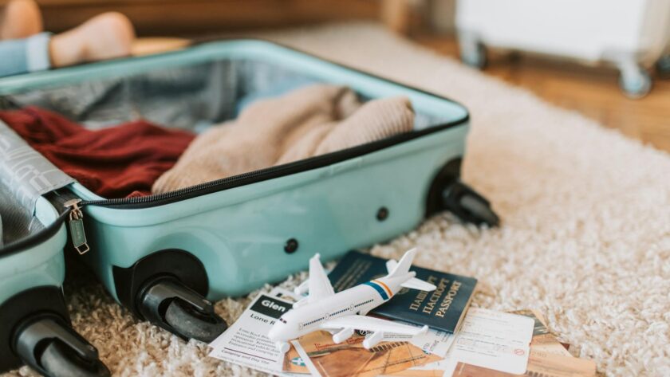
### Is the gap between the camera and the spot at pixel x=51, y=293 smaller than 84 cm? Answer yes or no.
Yes

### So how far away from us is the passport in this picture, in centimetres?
74.4 cm

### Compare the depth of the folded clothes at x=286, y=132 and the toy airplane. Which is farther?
The folded clothes

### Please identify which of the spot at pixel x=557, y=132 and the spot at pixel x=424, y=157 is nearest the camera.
The spot at pixel x=424, y=157

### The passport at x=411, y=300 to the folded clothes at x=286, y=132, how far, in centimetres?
25.5 cm

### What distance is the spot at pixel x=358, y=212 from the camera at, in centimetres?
82.4 cm

